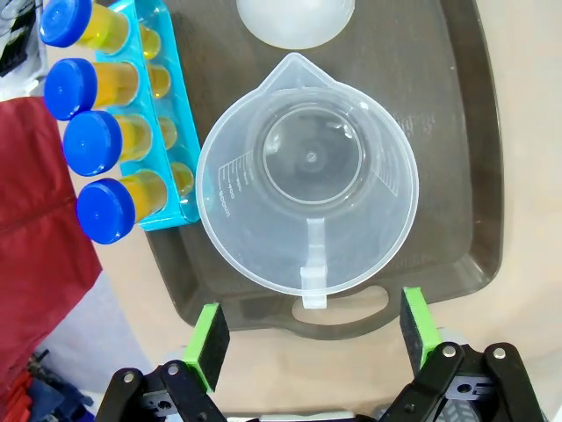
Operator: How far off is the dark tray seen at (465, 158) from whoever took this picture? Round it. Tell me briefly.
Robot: Around 22 centimeters.
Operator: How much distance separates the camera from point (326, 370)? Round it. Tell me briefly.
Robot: It's 31 centimeters away.
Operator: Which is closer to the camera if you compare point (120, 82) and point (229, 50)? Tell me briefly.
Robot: The closer one is point (120, 82).
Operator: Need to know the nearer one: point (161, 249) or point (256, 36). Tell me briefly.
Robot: Should be point (256, 36).
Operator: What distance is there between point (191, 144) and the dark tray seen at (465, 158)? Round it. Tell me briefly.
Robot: The distance is about 21 centimeters.
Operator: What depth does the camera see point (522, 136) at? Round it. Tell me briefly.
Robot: Close to 21 centimeters.
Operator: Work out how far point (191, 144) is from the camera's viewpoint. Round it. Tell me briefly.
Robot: Roughly 23 centimeters.
